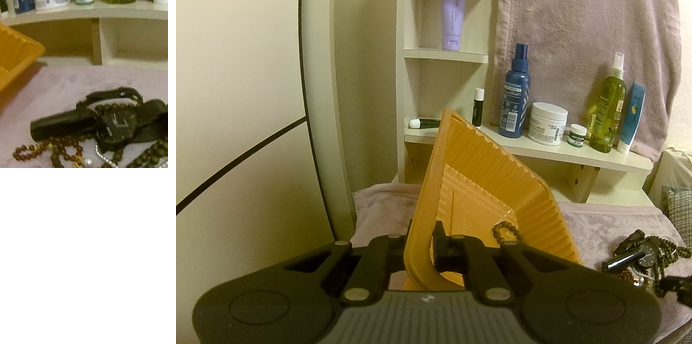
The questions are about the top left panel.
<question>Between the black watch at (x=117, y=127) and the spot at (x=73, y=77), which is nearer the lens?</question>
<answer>black watch at (x=117, y=127)</answer>
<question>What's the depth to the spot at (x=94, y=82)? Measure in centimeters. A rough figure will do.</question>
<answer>30</answer>
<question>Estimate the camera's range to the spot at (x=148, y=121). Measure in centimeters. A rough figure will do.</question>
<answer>18</answer>
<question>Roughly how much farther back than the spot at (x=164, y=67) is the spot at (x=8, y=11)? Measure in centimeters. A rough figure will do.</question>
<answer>8</answer>
